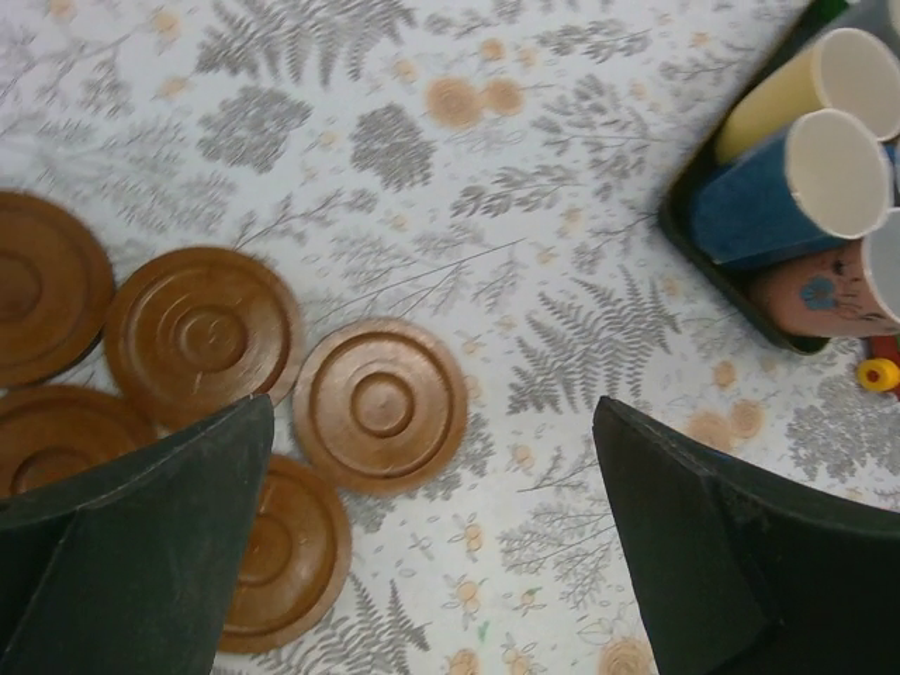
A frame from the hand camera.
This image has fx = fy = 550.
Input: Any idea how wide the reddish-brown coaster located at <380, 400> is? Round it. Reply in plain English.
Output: Probably around 11 cm.
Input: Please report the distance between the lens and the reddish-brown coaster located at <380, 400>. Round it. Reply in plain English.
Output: It's roughly 34 cm from the lens.
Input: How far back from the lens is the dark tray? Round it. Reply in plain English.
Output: I'd say 42 cm.
